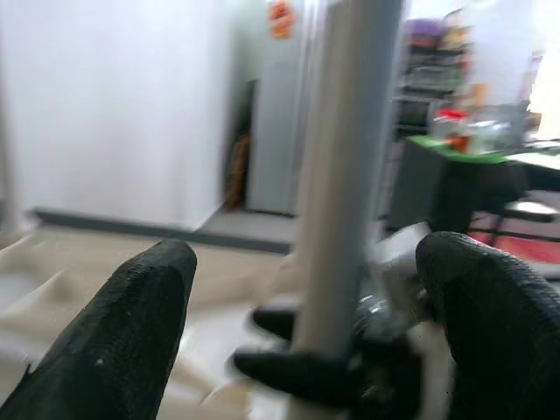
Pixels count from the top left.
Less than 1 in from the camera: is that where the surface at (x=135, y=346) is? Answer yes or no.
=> no
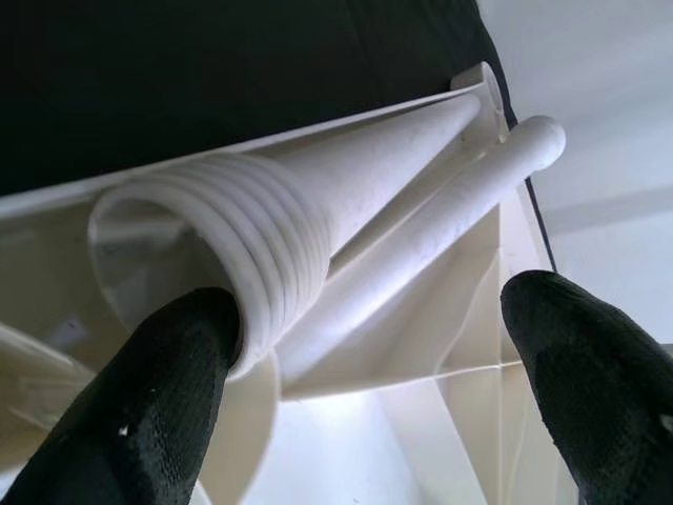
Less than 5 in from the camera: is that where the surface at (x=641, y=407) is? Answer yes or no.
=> yes
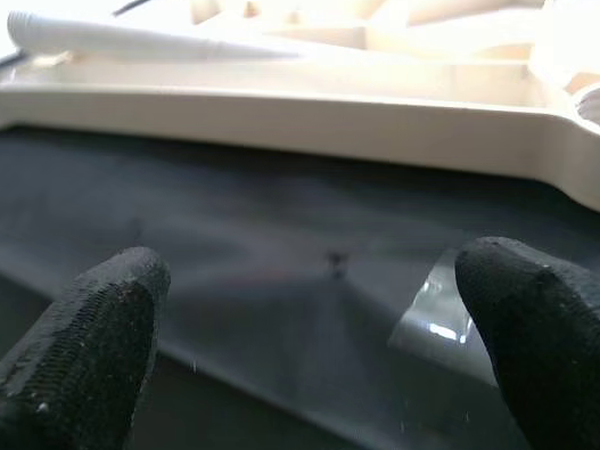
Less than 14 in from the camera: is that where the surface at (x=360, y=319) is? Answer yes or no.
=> yes
